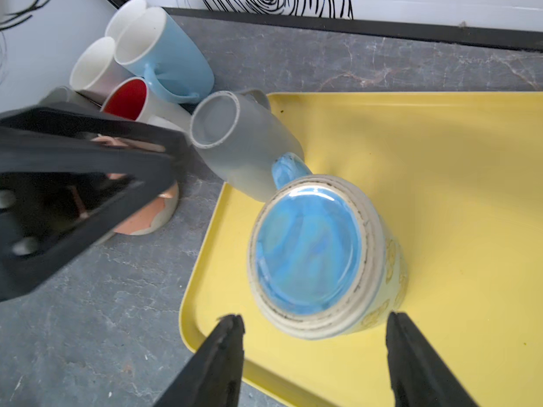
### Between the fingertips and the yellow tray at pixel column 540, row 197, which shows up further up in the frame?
the yellow tray at pixel column 540, row 197

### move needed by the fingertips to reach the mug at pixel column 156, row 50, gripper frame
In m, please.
left 0.18 m, up 0.04 m and forward 0.30 m

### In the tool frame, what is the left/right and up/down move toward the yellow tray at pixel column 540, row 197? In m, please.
right 0.18 m and down 0.04 m

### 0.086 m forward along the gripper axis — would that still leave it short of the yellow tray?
yes

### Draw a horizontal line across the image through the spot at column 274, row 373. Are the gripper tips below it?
no

